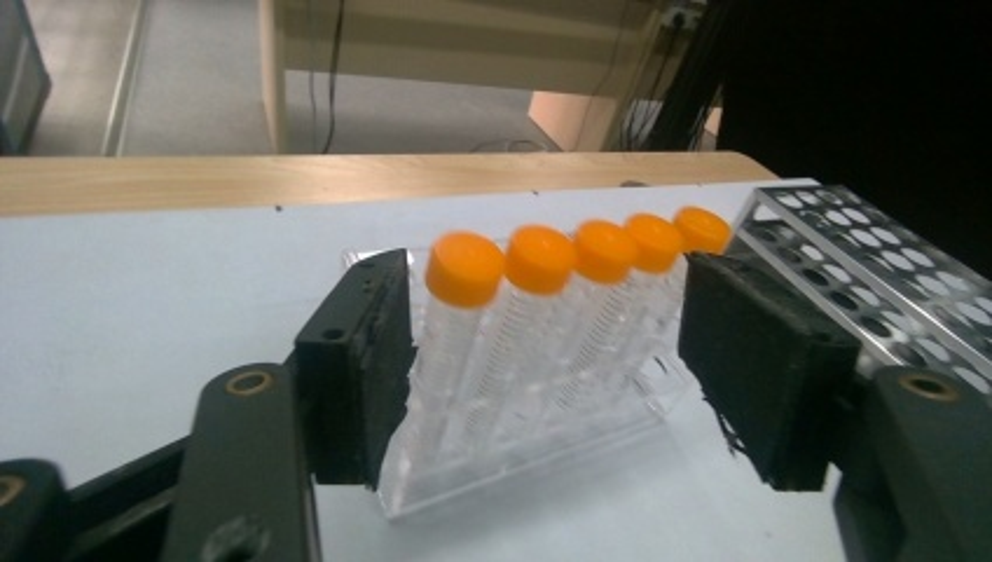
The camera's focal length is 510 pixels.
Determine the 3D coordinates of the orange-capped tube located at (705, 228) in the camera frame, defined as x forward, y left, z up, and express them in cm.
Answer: (18.2, -7.5, 1.9)
